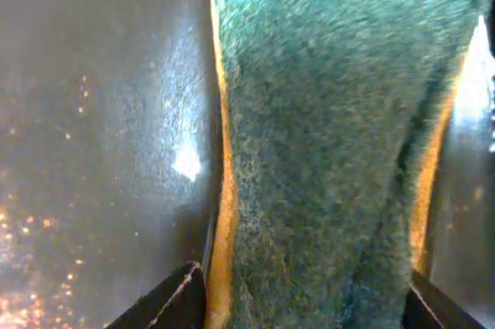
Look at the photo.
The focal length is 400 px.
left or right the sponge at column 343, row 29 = right
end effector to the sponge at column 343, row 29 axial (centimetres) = 1.4
